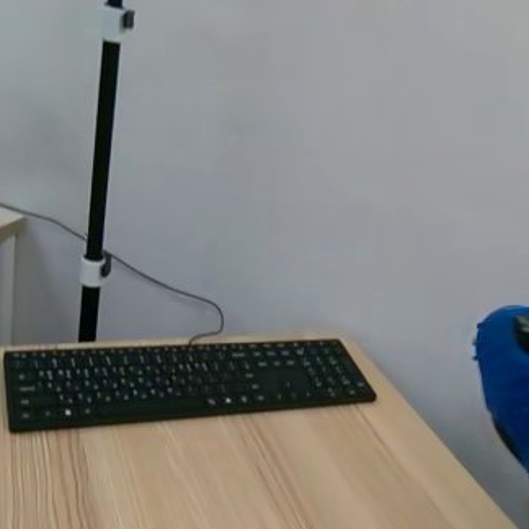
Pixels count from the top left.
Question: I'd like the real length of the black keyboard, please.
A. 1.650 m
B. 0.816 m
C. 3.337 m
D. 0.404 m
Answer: D.

